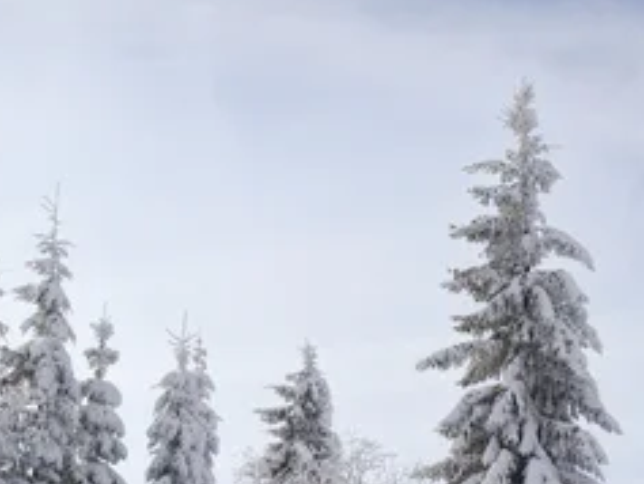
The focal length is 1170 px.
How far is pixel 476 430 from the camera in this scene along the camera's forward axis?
23175 mm

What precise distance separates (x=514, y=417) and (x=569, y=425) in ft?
3.76

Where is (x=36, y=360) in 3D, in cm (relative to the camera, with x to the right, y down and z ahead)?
(-728, 308, 3120)

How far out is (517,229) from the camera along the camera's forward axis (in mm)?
23869

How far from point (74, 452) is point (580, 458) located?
549 inches

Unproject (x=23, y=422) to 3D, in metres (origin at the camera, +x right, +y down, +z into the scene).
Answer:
(-7.47, 4.59, 30.45)

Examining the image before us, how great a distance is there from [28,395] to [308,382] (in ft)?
52.7

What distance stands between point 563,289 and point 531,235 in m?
1.33

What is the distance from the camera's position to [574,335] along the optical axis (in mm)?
22916

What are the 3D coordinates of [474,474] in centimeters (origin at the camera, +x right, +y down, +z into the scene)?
(303, 464, 2304)

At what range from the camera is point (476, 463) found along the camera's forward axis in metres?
23.3

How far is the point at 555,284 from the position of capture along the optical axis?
76.4 feet

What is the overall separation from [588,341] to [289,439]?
77.4 feet

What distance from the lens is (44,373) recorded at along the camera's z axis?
30.7 metres

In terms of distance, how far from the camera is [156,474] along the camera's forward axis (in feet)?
102

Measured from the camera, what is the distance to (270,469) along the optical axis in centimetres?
4445

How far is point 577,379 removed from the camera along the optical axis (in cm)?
2260

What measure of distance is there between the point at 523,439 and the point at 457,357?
227 centimetres
